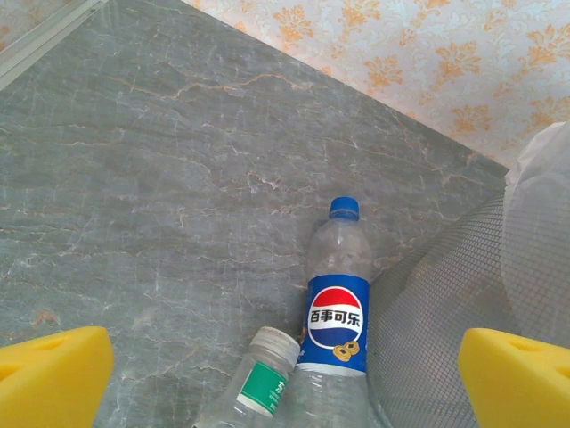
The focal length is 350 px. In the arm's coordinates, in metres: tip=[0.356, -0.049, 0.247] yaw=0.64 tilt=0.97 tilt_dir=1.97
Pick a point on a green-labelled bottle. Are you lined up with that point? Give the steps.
Green-labelled bottle: pixel (263, 382)
Spot straight below the gripper: (197, 379)
Error right in the image ≈ 0.043 m
Error up in the image ≈ -0.004 m
Image right, in the arm's axes = (cos(yaw), sin(yaw)) = (cos(0.64), sin(0.64)) = (0.802, 0.597)
Image up, in the arm's axes = (-sin(yaw), cos(yaw)) = (-0.597, 0.802)
Move = error right × image right + error up × image up = 0.043 × (0.802, 0.597) + (-0.004) × (-0.597, 0.802) = (0.037, 0.022) m
Target = tip + move = (0.356, -0.049) + (0.037, 0.022) = (0.393, -0.027) m
Length of the move = √(0.037² + 0.022²) = 0.043 m
Lined up (within 0.02 m)? 0.043 ≥ 0.02, so no
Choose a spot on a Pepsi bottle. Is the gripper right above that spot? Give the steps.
Pepsi bottle: pixel (337, 312)
Spot straight below the gripper: (197, 379)
Error right in the image ≈ 0.103 m
Error up in the image ≈ 0.050 m
Image right, in the arm's axes = (cos(yaw), sin(yaw)) = (cos(0.64), sin(0.64)) = (0.802, 0.597)
Image up, in the arm's axes = (-sin(yaw), cos(yaw)) = (-0.597, 0.802)
Move = error right × image right + error up × image up = 0.103 × (0.802, 0.597) + 0.050 × (-0.597, 0.802) = (0.053, 0.102) m
Target = tip + move = (0.356, -0.049) + (0.053, 0.102) = (0.409, 0.053) m
Length of the move = √(0.053² + 0.102²) = 0.115 m
Lined up (within 0.02 m)? 0.115 ≥ 0.02, so no
